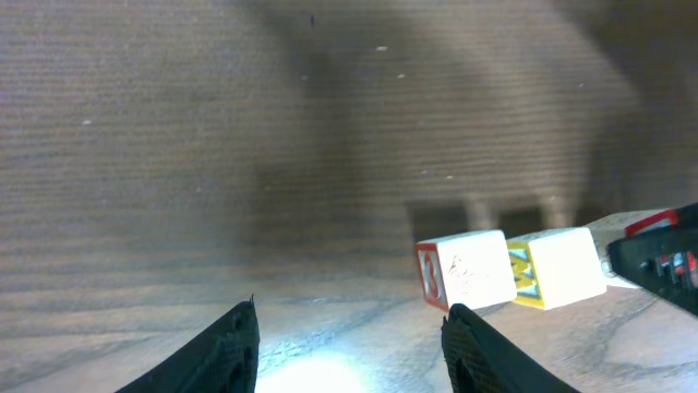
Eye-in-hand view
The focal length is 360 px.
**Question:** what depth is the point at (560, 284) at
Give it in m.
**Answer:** Approximately 0.151 m

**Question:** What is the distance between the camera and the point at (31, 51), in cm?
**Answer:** Approximately 15.9 cm

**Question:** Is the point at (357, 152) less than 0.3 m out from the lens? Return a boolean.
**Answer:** True

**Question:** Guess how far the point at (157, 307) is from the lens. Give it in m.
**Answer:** Approximately 0.153 m

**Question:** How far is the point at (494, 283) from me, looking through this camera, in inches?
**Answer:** Approximately 5.8 in

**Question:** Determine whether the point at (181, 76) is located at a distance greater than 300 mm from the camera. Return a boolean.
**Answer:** False

